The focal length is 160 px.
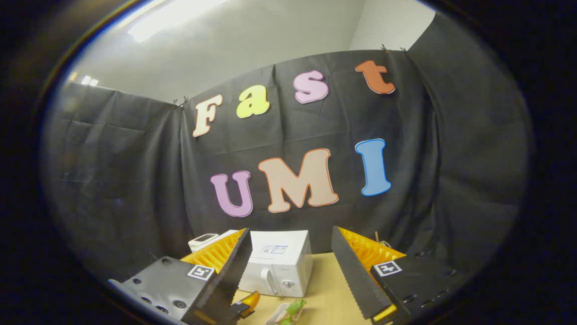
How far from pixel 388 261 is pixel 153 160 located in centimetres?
117.6

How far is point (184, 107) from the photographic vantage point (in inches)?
40.49

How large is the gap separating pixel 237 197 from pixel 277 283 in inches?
22.53

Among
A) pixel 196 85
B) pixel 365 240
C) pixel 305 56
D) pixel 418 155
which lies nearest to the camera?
pixel 365 240

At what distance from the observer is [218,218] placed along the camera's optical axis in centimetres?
87.3

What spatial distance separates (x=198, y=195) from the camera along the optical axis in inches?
36.10

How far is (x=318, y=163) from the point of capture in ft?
2.457

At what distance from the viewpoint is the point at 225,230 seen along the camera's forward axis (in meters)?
0.858

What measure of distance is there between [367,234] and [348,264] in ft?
2.537

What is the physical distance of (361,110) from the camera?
0.716 meters

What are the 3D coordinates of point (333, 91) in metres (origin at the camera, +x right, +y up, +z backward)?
(0.239, 0.430, -0.756)

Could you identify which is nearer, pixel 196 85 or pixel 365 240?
pixel 365 240

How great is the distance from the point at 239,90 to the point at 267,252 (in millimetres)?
1006

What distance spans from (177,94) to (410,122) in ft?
5.012

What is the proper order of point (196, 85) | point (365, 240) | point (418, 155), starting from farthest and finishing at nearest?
1. point (196, 85)
2. point (418, 155)
3. point (365, 240)

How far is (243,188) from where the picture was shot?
835 mm

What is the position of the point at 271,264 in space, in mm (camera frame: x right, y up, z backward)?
(-53, -353, -395)

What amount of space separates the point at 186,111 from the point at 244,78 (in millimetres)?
548

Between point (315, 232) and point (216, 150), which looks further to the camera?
point (216, 150)

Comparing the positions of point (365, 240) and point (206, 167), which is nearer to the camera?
point (365, 240)

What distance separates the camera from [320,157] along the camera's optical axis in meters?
0.749

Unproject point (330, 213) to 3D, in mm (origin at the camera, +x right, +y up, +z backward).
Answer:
(204, -281, -726)

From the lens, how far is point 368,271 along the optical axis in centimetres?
6.5
